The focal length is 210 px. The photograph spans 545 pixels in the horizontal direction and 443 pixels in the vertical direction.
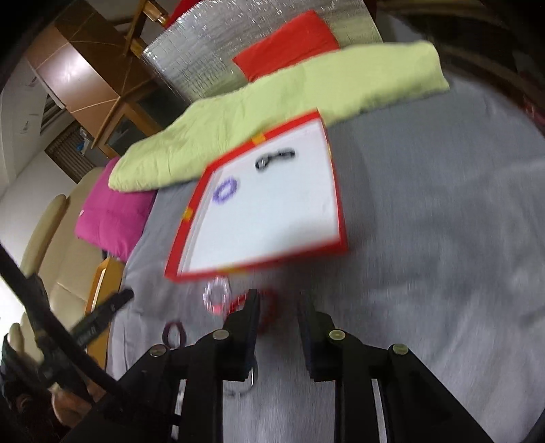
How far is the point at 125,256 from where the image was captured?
503 millimetres

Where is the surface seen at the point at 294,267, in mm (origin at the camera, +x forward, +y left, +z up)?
(209, -18, -27)

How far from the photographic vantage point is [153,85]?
711 mm

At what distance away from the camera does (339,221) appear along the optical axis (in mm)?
172

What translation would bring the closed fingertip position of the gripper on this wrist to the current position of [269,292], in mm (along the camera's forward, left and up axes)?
(80, 8, -17)

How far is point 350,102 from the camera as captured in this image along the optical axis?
28.4cm

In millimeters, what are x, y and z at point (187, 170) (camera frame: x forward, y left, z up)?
(434, 204, 160)

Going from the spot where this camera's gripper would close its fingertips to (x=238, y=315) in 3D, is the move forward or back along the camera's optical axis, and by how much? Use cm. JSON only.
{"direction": "back", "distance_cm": 3.2}

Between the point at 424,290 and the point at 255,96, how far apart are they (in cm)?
45.1

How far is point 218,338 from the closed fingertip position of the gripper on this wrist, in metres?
0.059

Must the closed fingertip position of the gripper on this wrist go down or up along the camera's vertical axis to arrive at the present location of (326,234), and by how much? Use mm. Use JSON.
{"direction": "up", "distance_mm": 42}

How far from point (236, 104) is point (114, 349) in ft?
2.145

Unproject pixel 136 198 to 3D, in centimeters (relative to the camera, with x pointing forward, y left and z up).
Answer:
(53.1, 43.1, 12.8)

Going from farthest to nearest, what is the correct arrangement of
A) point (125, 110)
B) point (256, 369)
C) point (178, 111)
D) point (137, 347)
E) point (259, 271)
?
point (178, 111) → point (125, 110) → point (137, 347) → point (259, 271) → point (256, 369)

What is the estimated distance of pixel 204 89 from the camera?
2.580 ft

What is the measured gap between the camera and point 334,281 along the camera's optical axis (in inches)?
7.04

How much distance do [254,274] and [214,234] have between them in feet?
0.373

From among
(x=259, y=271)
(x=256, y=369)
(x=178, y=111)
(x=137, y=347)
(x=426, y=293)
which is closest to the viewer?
(x=426, y=293)

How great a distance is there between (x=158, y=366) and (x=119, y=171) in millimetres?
633

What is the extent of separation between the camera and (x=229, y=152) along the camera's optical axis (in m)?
0.395

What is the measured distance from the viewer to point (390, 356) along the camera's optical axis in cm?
6.3

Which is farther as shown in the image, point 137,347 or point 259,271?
point 137,347

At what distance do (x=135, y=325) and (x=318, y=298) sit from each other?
0.365 m

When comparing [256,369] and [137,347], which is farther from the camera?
[137,347]

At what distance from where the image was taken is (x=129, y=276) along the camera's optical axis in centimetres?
44.9

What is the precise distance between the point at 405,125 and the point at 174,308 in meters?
0.445

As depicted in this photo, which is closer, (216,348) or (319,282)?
(216,348)
